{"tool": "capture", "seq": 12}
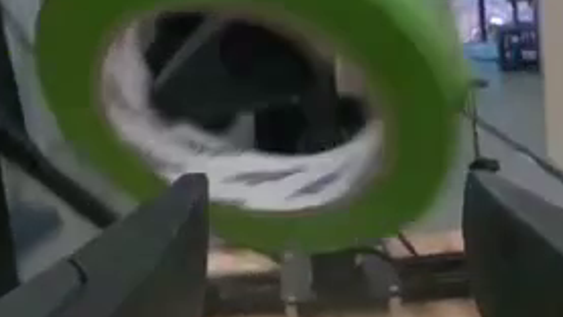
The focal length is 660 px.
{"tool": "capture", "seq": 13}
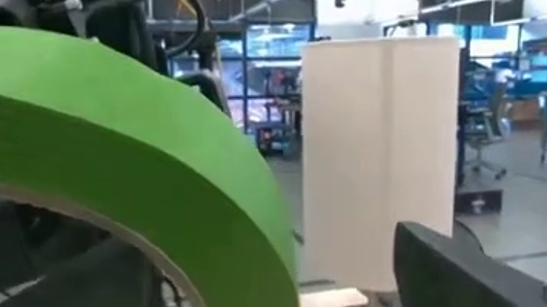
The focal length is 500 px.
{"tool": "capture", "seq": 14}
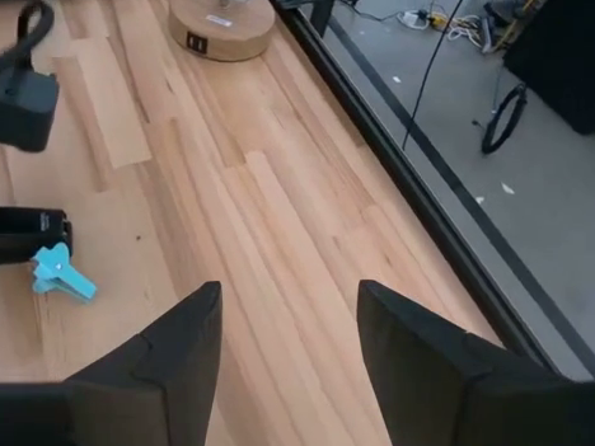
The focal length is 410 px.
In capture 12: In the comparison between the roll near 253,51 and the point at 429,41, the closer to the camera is the point at 429,41.
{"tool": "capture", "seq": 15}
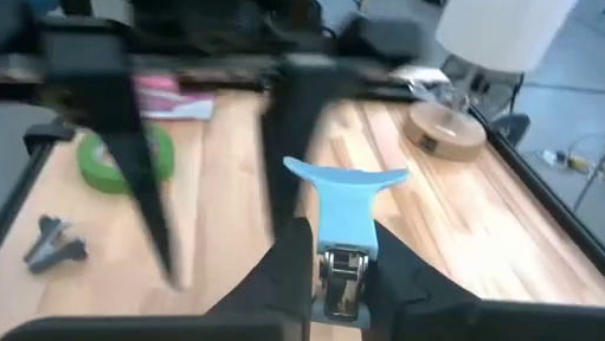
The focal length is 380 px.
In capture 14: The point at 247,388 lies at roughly 32.9cm from the camera.
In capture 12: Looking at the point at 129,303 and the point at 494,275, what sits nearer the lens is the point at 129,303.
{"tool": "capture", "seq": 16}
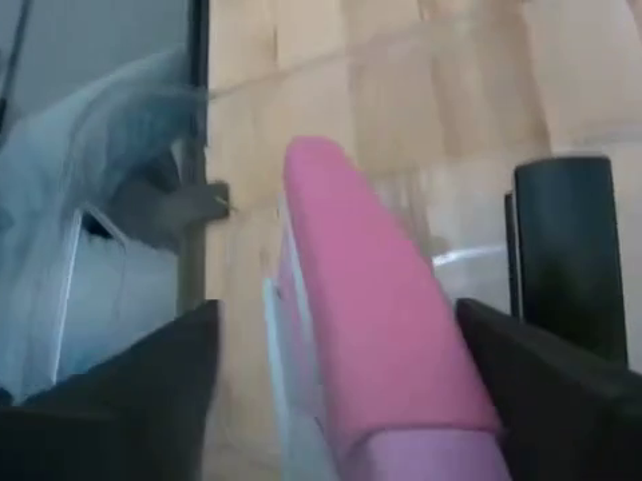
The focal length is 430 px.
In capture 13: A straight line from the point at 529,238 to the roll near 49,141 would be 426.3cm long.
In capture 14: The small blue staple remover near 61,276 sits 30.1cm from the camera.
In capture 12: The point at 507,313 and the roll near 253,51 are 16.0cm apart.
